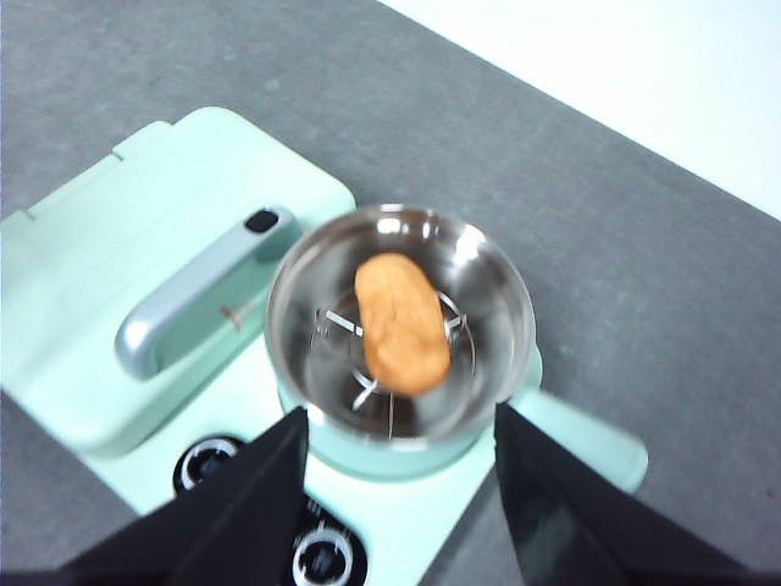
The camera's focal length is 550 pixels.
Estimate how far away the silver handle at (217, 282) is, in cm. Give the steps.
Actual size ≈ 13.4 cm
Edges: (121, 362), (294, 220)
Size in pixels = √((294 - 121)² + (362 - 220)²) = 224 px
Distance from the camera = focal length × actual size / size in pixels = 550 × 13.4 / 224 = 32.9 cm
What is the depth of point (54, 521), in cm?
36.6
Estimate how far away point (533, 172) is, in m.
0.574
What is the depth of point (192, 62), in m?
0.600
